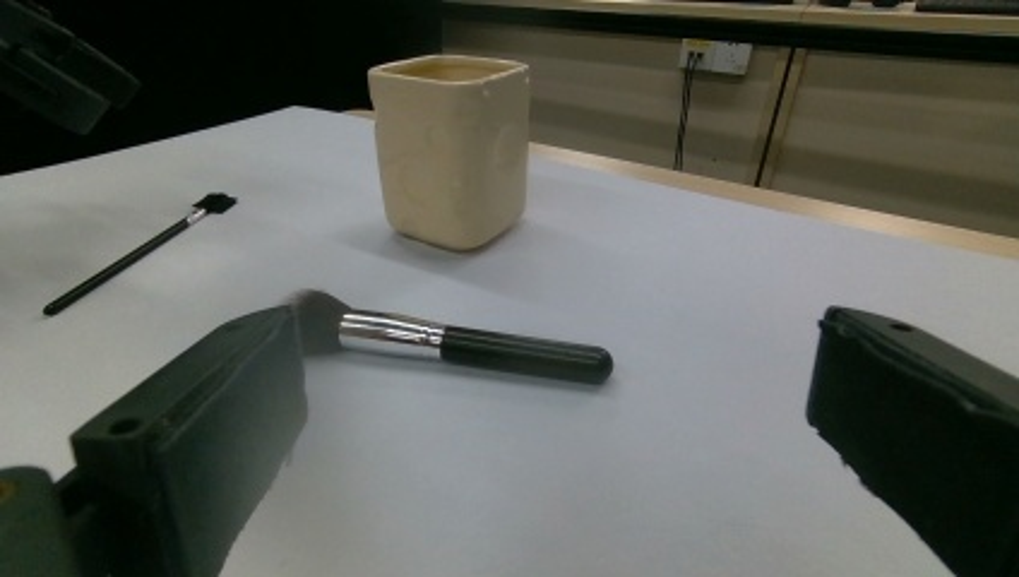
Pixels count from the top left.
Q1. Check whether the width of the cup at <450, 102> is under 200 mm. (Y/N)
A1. Y.

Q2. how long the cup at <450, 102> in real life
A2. About 136 mm.

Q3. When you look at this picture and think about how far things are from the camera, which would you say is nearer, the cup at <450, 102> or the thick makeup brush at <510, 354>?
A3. The thick makeup brush.

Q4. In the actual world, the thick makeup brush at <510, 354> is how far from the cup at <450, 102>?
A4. About 146 mm.

